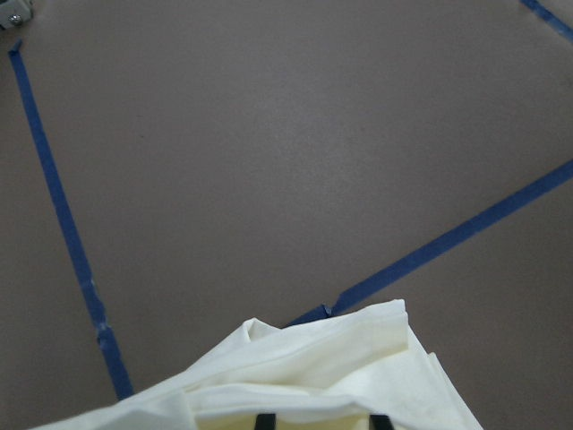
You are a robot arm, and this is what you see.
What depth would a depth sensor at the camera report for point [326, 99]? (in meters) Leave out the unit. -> 0.319
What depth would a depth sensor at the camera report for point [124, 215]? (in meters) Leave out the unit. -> 0.294
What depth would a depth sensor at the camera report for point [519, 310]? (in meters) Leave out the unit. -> 0.237
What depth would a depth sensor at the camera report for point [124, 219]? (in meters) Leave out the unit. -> 0.293
